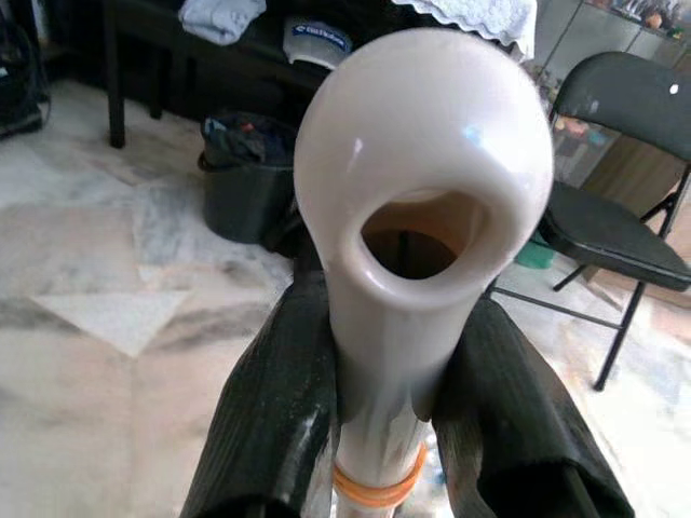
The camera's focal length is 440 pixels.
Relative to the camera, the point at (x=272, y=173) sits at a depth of 100.8 cm.
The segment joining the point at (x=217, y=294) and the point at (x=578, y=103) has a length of 96.4 cm.
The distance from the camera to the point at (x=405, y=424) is 8.1 cm.
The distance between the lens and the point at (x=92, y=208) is 106.3 cm.
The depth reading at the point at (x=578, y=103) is 104.3 cm.
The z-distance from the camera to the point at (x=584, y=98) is 104.2 cm.
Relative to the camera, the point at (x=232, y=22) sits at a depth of 102.2 cm.
